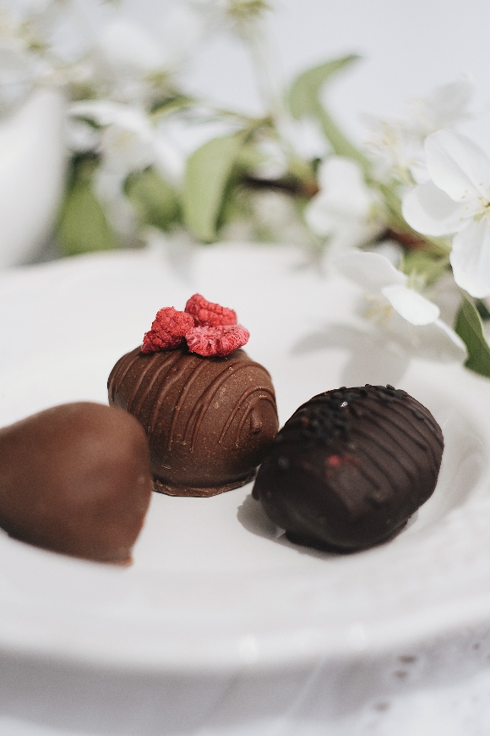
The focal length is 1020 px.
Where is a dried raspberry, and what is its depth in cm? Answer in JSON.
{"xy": [216, 340], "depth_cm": 20.5}
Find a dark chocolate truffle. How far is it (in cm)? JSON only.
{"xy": [350, 468], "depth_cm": 18.0}
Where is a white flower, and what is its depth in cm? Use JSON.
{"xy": [123, 154], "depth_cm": 24.7}
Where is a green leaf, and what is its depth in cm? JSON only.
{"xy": [316, 108], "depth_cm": 27.8}
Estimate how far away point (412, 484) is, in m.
0.18
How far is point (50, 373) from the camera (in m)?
0.23
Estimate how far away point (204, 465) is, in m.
0.20
